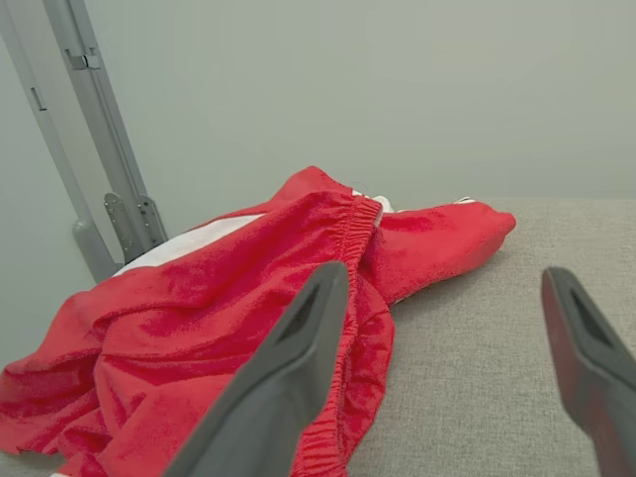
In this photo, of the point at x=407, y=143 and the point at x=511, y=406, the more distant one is the point at x=407, y=143.
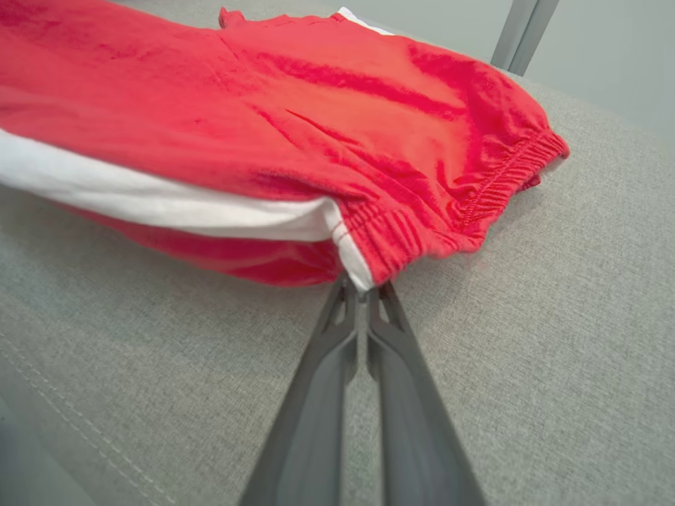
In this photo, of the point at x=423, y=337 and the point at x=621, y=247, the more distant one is the point at x=621, y=247.
